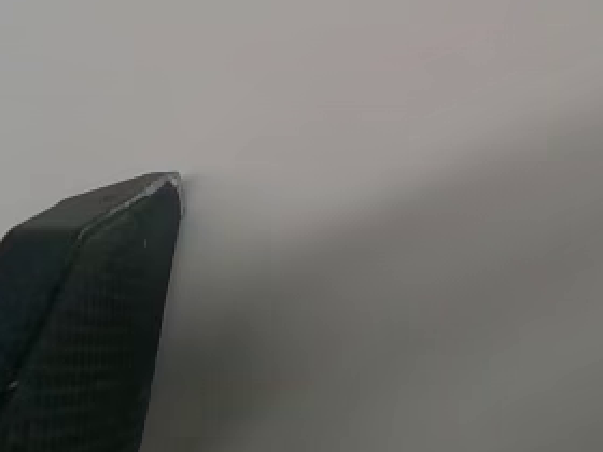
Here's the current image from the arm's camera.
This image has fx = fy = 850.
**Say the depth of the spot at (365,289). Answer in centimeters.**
10.0 cm.

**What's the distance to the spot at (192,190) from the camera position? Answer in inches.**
4.2 in.

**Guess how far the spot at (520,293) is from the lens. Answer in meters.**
0.097 m.

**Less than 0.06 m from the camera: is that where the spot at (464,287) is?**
No.

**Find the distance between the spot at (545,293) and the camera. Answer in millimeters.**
97 mm.

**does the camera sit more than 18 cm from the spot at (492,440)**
No.

